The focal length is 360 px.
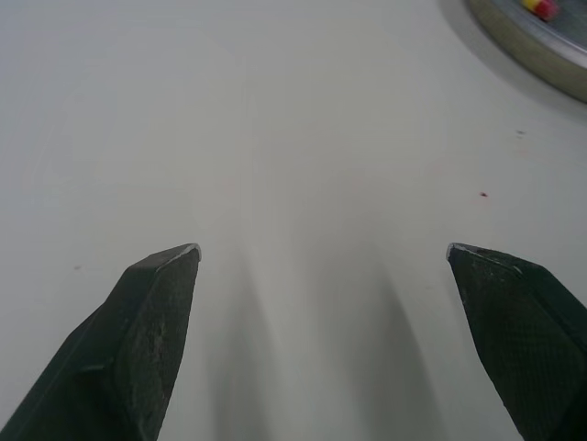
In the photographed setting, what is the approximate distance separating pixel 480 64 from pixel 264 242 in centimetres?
13.7

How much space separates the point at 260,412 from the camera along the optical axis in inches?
4.31

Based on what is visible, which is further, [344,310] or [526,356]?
[344,310]

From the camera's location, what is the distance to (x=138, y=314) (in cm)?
6.3

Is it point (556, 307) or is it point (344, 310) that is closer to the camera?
point (556, 307)

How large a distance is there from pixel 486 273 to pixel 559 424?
0.103 feet

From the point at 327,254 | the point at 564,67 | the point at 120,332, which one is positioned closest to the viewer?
the point at 120,332

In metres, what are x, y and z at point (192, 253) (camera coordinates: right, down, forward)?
(-0.027, 0.009, 0.094)

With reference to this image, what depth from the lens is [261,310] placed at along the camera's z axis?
4.88 inches

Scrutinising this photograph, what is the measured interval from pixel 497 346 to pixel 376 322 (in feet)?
0.153

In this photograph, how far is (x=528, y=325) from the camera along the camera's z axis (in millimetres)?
68

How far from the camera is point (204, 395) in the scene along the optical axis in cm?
11.1

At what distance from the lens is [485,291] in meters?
0.083

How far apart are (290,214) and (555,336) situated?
94 millimetres

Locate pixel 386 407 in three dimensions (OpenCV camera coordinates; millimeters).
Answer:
(27, 57, 109)

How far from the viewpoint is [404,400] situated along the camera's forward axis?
0.109 m

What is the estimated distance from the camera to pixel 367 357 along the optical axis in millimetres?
116

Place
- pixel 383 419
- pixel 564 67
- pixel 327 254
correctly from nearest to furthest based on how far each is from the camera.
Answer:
pixel 383 419
pixel 327 254
pixel 564 67

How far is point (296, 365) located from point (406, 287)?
4.6cm

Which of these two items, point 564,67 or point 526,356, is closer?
point 526,356

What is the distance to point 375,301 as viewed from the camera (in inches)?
4.87

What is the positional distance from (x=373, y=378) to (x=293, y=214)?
0.209 ft

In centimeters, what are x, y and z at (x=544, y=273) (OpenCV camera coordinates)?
(4.9, 1.1, 7.1)
